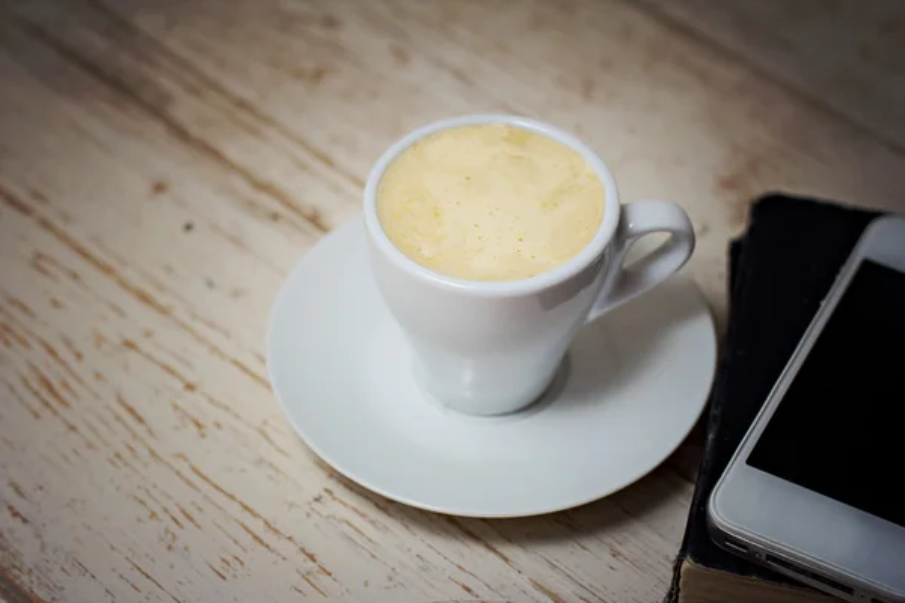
- width of the white saucer: 12.6 centimetres
- the cup rim depth estimate: 39.9 centimetres
- breadth of the white coffee cup: 7.7 centimetres
- length estimate for the coffee crema foam: 6.2 centimetres
